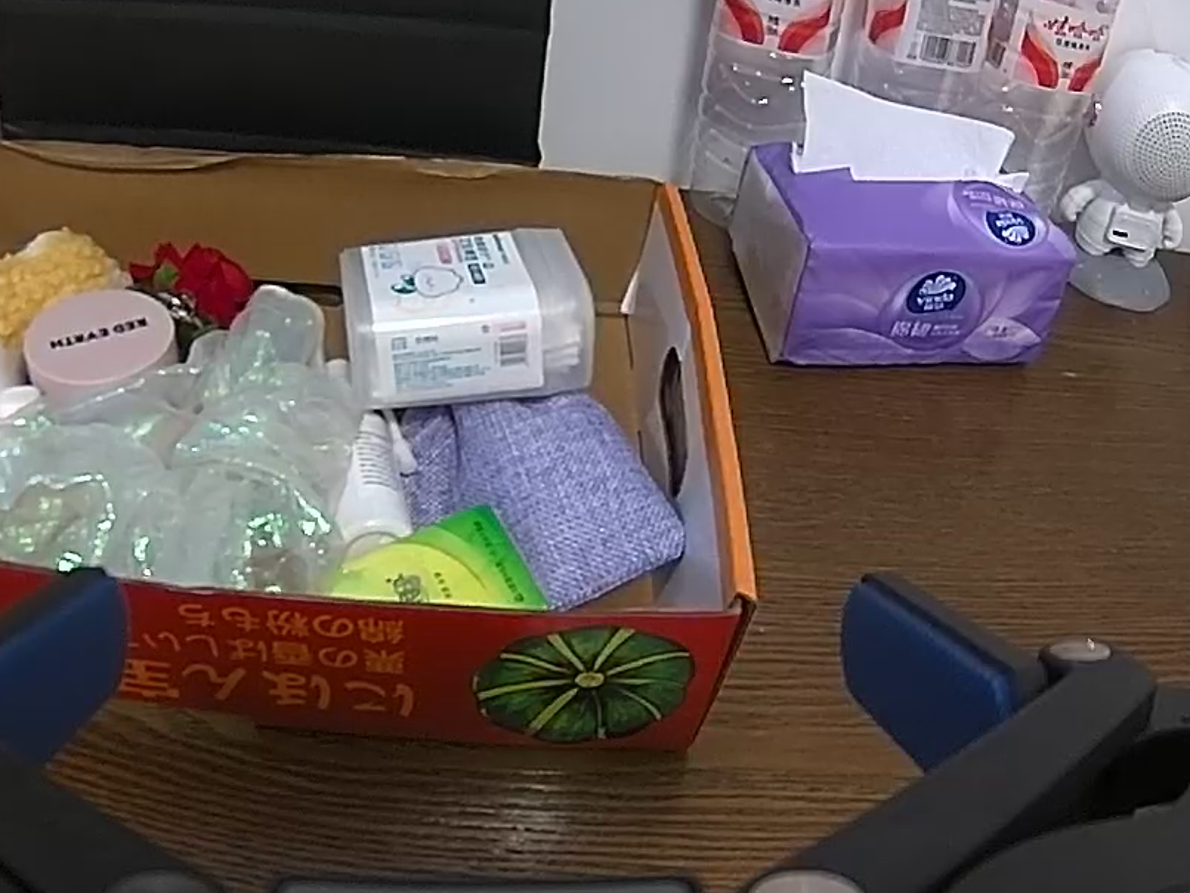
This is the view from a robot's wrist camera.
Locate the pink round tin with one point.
<93, 346>

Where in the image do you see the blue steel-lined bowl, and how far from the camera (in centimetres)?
I can't spot any blue steel-lined bowl.

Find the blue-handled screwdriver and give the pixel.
I don't see any blue-handled screwdriver in this image.

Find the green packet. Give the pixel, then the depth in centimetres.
<442, 566>, 32.5 centimeters

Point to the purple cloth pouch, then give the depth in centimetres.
<538, 487>, 35.4 centimeters

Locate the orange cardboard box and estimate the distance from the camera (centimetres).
<714, 419>, 32.4 centimeters

